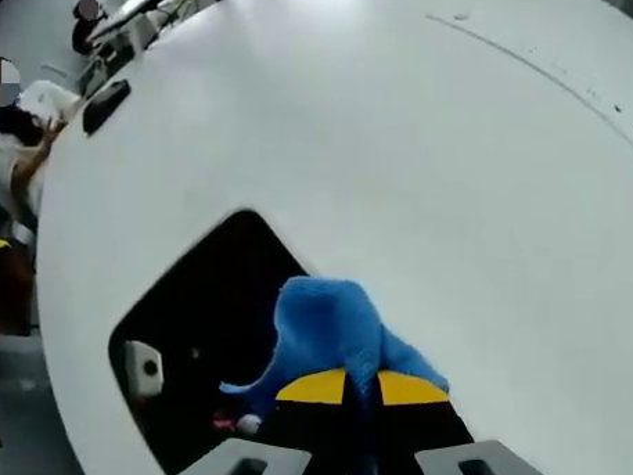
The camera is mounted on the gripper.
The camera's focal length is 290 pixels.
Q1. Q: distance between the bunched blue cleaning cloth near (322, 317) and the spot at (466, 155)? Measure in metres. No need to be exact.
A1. Approx. 0.13 m.

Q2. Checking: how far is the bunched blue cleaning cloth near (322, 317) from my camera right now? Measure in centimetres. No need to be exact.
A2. Approx. 12 cm.

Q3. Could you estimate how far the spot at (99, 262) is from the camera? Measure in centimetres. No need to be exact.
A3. Approx. 21 cm.

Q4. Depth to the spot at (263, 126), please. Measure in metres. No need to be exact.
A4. Approx. 0.22 m.

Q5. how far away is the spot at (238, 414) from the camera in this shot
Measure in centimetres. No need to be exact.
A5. Approx. 13 cm.

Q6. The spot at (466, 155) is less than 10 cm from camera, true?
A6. No.

